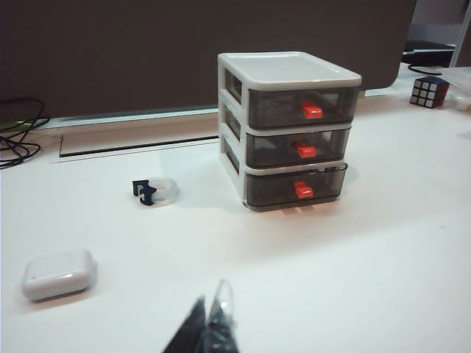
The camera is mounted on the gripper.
Camera-to-drawer at (322, 146) range? Tell me briefly.
Answer: The drawer at (322, 146) sits about 0.393 m away.
What's the drawer at (322, 146)'s width? Tell me briefly.
Answer: Looks like 0.036 m.
how long the drawer at (322, 146) is? Tell me briefly.
Answer: Best guess, 0.119 m.
